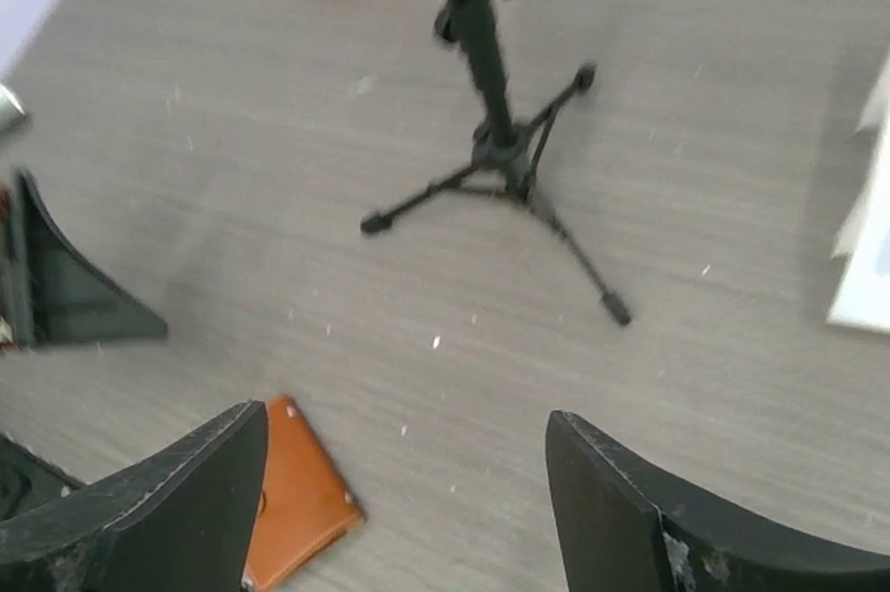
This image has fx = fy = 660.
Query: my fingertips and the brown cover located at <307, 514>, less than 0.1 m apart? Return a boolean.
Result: False
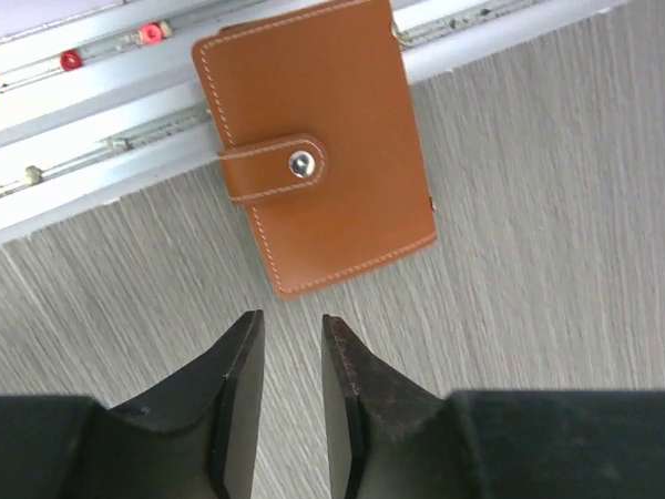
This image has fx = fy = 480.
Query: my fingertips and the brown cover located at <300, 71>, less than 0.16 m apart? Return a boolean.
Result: True
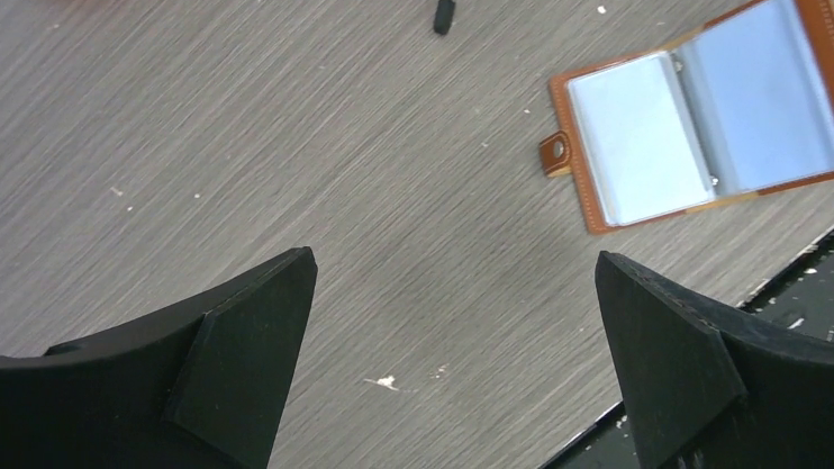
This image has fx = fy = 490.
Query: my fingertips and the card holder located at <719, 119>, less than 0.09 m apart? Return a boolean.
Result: False
